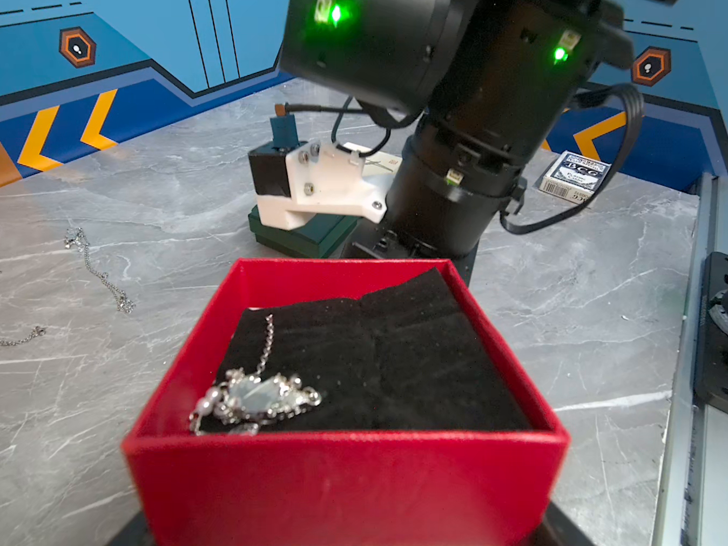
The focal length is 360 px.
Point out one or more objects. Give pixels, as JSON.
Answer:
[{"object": "necklace", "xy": [254, 400]}, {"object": "box", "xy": [343, 492]}]

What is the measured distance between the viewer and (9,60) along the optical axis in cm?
44.1

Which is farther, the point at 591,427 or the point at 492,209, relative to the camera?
the point at 591,427

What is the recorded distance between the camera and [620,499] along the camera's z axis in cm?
23.3

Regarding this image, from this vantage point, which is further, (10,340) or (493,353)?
(10,340)

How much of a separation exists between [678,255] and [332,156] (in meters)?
0.407

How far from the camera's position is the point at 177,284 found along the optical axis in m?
0.340

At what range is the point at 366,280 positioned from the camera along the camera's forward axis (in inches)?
5.39

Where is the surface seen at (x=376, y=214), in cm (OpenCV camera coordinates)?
(0.6, -3.1, 20.9)

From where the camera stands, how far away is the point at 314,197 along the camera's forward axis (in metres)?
0.226

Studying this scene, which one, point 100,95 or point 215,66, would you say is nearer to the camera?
point 100,95

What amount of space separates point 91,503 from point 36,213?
1.144 ft

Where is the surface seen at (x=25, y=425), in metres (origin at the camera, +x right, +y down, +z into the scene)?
(-0.235, 0.099, 0.241)

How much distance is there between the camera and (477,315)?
0.106m

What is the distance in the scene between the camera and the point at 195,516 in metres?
0.065

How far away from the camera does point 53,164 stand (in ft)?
1.684

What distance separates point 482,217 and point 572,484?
0.180m

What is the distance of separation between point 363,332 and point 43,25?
0.620 meters
